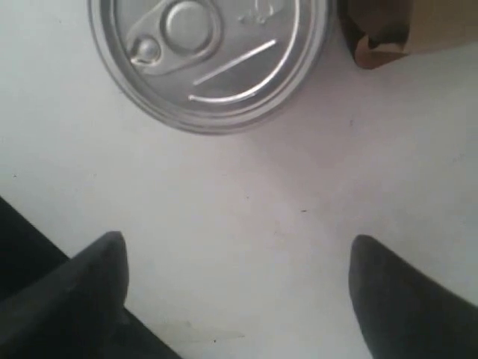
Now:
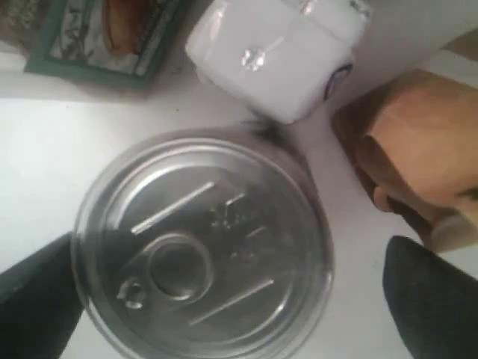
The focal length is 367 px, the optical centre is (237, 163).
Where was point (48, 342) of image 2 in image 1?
on the gripper
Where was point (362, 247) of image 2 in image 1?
[337, 106]
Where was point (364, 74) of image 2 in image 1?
out of view
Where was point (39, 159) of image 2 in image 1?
out of view
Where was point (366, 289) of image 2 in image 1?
[334, 145]
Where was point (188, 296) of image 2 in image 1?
[191, 53]
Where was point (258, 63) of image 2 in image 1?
out of view
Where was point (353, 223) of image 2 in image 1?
[332, 81]
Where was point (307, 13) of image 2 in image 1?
out of view
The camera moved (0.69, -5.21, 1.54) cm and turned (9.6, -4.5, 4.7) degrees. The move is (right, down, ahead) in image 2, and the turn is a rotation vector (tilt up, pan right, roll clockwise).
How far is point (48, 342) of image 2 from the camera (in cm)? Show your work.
In image 1: it moves with the camera, so can't triangulate
Depth ≈ 9.6 cm
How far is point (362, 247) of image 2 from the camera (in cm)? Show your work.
In image 1: (337, 106)
Lens distortion: small
With the camera's turn undone = (337, 106) rotated by (-9.6, 4.5, -4.7) degrees = (365, 158)
Disparity in y = 158 - 247 = -89 px
Pixels from centre = 158 - 163 = -5 px
Depth = (focal length · move down - pixels from centre · move ahead) / disparity = (367 · (-5.21) - (-5) · 1.54) / (-89) = (-1912.07 - (-7.7)) / (-89) = -1904.37 / (-89) = 21.4 cm
